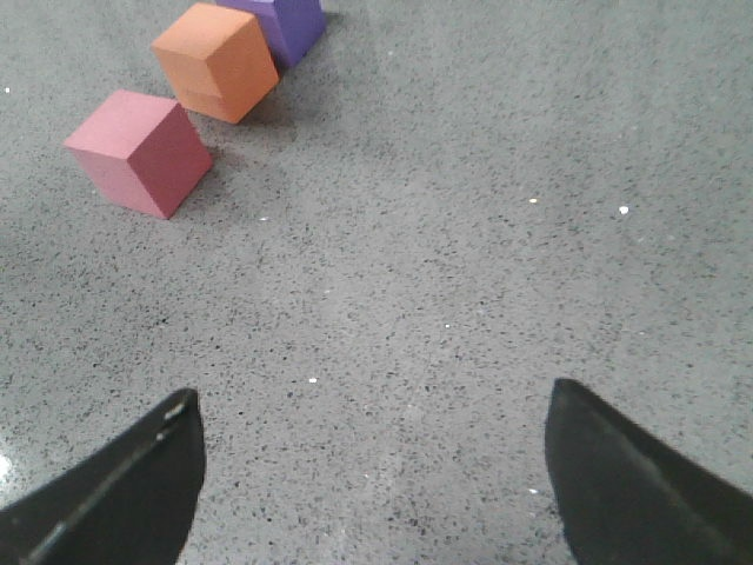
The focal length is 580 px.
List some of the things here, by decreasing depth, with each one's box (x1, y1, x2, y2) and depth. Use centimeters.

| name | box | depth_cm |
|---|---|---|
| orange cube | [152, 4, 279, 124] | 43.1 |
| pink cube | [64, 89, 212, 219] | 38.3 |

